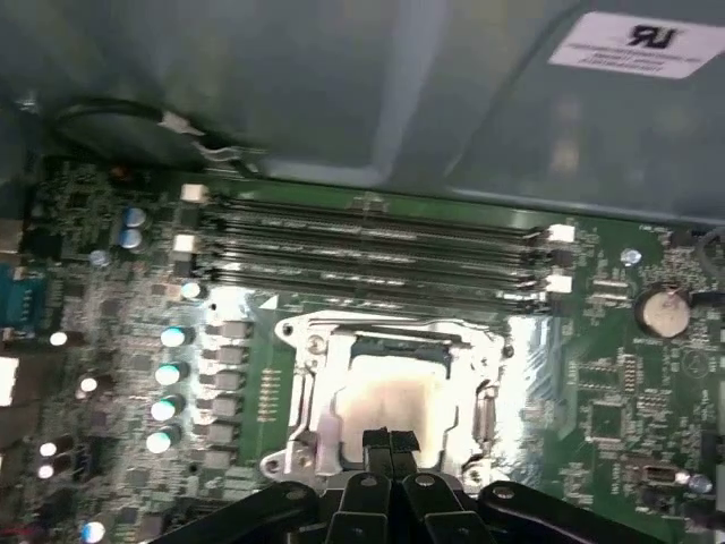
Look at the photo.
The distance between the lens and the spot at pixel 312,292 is 7.6 inches.
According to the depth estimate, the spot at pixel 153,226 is 7.6 inches from the camera.
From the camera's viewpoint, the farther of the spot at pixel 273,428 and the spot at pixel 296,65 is the spot at pixel 273,428.
